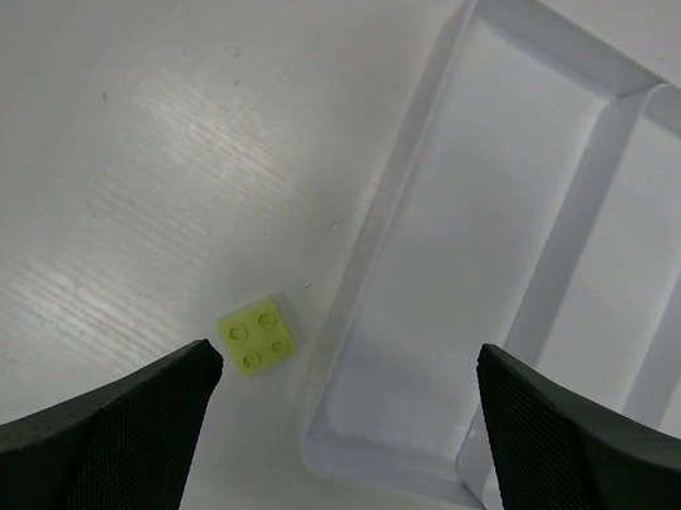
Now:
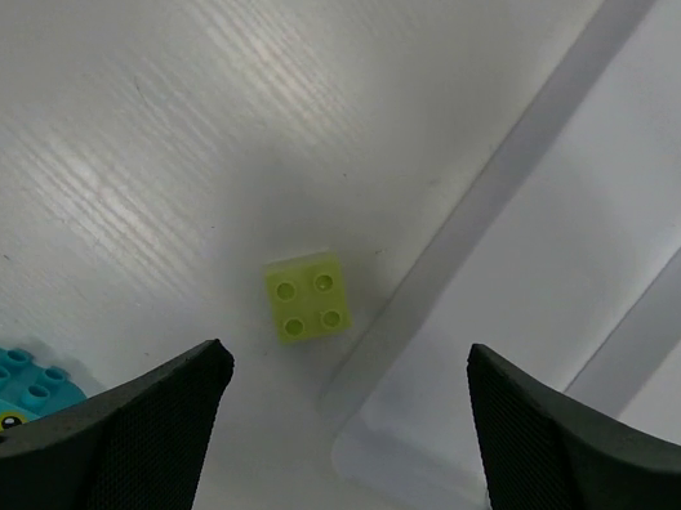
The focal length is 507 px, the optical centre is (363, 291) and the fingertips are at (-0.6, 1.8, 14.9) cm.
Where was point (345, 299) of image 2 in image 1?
[285, 329]
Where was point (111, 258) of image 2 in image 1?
[96, 342]
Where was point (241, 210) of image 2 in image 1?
[190, 280]
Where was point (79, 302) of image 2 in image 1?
[77, 383]
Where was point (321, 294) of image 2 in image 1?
[265, 329]
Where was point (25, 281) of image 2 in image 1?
[31, 377]
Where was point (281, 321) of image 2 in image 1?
[239, 358]
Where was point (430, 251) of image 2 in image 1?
[347, 276]
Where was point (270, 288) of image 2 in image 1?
[224, 334]
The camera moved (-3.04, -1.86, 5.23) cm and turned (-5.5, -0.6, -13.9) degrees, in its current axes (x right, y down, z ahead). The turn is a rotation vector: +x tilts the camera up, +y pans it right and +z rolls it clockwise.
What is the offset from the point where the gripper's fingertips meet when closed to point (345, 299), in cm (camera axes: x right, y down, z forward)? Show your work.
Same point in image 1: (285, 329)
Lens distortion: small
Corrected for the turn = (285, 329) rotated by (5.5, 0.6, 13.9) degrees = (289, 262)
Shift in x = 289 - 345 = -56 px
Pixels from centre = 289 - 363 = -74 px
Depth = (focal length * move right - pixels from centre * move ahead) / shift = (507 * (-3.04) - (-74) * 5.23) / (-56) = (-1541.28 - (-387.02)) / (-56) = -1154.26 / (-56) = 20.6 cm
Right of the camera = (x - centre x) * depth / focal length = (345 - 363) * 20.6 / 507 = -0.7 cm
Down from the camera = (y - centre y) * depth / focal length = (299 - 291) * 20.6 / 507 = 0.3 cm
From the fingertips = (right, down, depth) - fingertips = (-0.7, 0.3, 20.6) - (-0.6, 1.8, 14.9) = (-0.1, -1.5, 5.7) cm
Would the fingertips close on that exact spot? no
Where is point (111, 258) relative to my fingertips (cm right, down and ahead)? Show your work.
Same point in image 1: (96, 342)
Lens distortion: small
Corrected for the turn = (96, 342) rotated by (5.5, 0.6, 13.9) degrees = (104, 229)
Shift in y = 229 - 258 = -29 px
Pixels from centre = 229 - 291 = -62 px
Depth = (focal length * move down - pixels from centre * move ahead) / shift = (507 * (-1.86) - (-62) * 5.23) / (-29) = (-943.02 - (-324.26)) / (-29) = -618.76 / (-29) = 21.3 cm
Right of the camera = (x - centre x) * depth / focal length = (111 - 363) * 21.3 / 507 = -10.6 cm
Down from the camera = (y - centre y) * depth / focal length = (258 - 291) * 21.3 / 507 = -1.4 cm
From the fingertips = (right, down, depth) - fingertips = (-10.6, -1.4, 21.3) - (-0.6, 1.8, 14.9) = (-10.0, -3.2, 6.4) cm
Would the fingertips close on that exact spot? no
